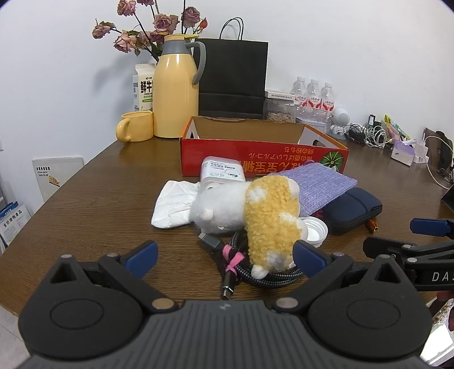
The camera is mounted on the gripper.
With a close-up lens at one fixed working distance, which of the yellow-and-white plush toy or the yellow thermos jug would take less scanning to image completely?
the yellow-and-white plush toy

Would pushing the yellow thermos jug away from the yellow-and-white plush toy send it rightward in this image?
no

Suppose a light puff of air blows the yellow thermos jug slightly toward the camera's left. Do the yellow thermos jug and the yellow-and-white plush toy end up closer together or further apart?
further apart

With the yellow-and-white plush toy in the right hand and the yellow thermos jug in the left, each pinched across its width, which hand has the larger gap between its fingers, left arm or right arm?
left arm

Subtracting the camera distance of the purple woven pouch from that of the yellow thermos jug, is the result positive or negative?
positive

